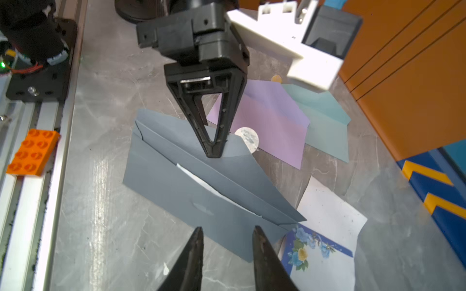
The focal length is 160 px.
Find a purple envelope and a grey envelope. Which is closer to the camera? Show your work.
Purple envelope: pixel (269, 112), depth ≈ 39.1 cm
Grey envelope: pixel (165, 144), depth ≈ 18.3 cm
Depths: 18.3 < 39.1
Closer: grey envelope
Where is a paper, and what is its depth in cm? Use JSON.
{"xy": [318, 261], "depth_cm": 27.5}
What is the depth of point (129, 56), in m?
0.355
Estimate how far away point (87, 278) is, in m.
0.196
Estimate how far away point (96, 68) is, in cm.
32.1
